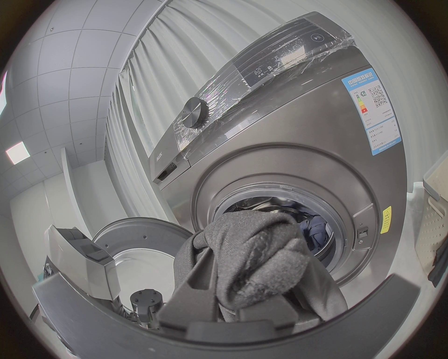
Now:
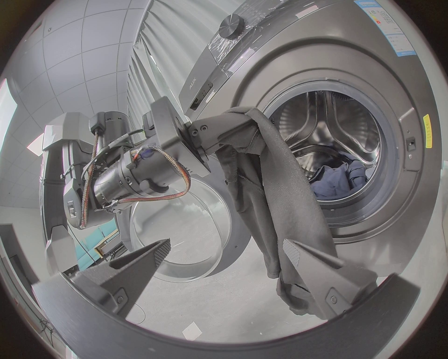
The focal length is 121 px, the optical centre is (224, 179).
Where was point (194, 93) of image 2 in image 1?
[160, 167]
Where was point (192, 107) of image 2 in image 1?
[159, 177]
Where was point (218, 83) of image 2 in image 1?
[181, 167]
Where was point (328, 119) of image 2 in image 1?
hidden
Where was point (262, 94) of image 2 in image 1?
[221, 187]
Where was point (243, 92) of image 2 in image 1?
[204, 181]
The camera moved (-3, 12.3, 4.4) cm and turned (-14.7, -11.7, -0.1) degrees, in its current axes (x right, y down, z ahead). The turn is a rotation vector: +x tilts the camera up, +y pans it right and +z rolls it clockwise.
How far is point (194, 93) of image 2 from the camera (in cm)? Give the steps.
Same point in image 1: (160, 167)
Lens distortion: too large to triangulate
Estimated depth ≈ 29.2 cm
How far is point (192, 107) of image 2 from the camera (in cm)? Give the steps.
Same point in image 1: (159, 177)
Lens distortion: too large to triangulate
Estimated depth ≈ 33.4 cm
